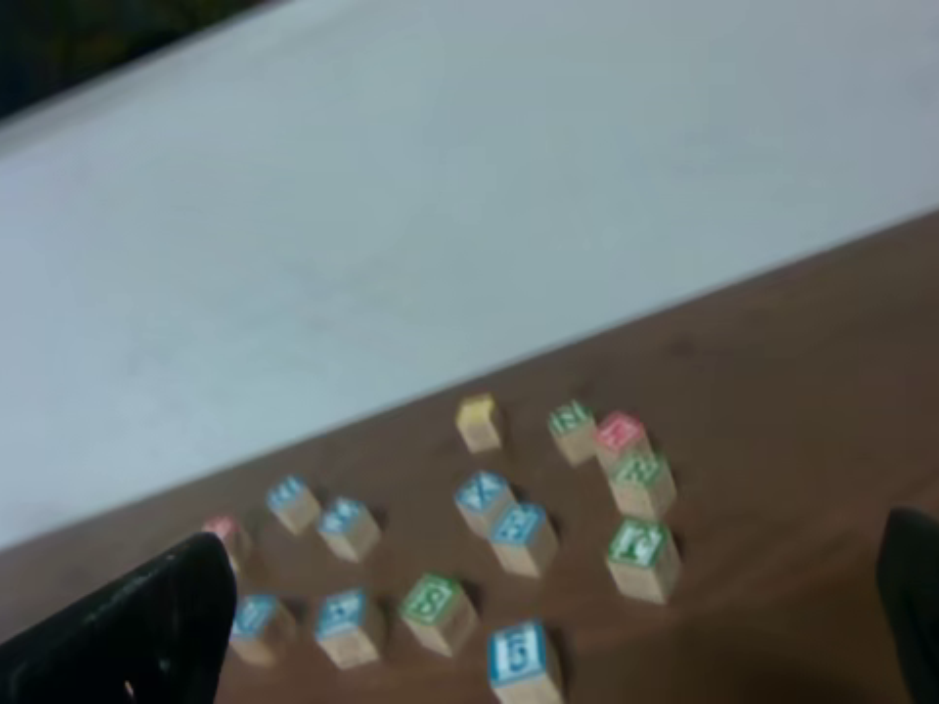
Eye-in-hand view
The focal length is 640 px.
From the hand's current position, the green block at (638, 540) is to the right.
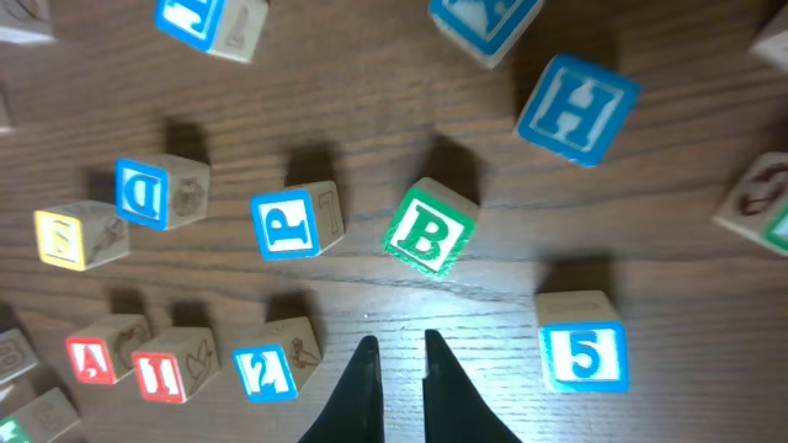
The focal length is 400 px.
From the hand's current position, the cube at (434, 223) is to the right.
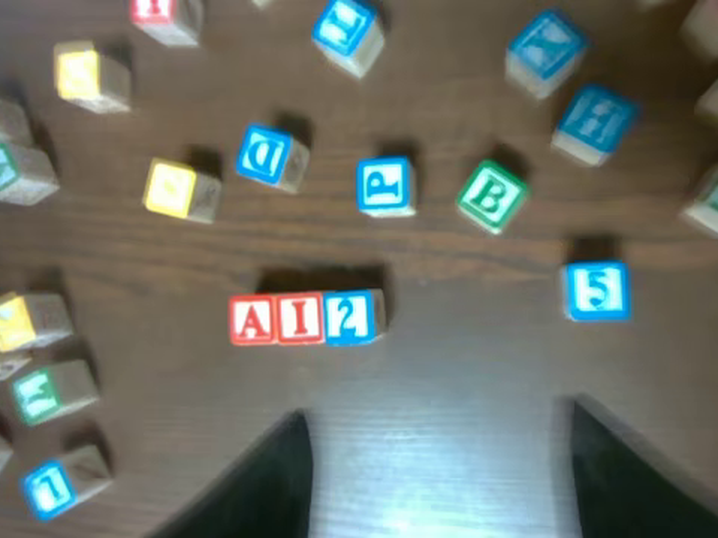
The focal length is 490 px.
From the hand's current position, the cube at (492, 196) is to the right.
